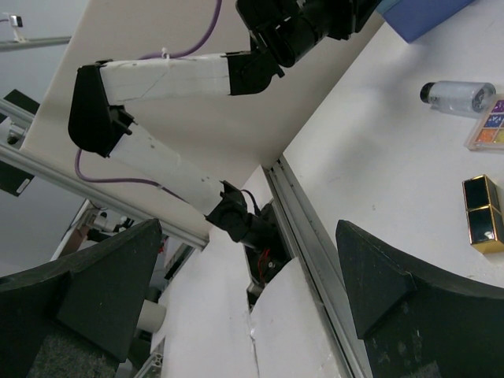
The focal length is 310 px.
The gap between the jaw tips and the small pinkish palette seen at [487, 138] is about 33.3 centimetres.
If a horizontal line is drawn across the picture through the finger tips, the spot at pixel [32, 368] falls below it.
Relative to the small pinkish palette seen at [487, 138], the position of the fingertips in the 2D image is lower.
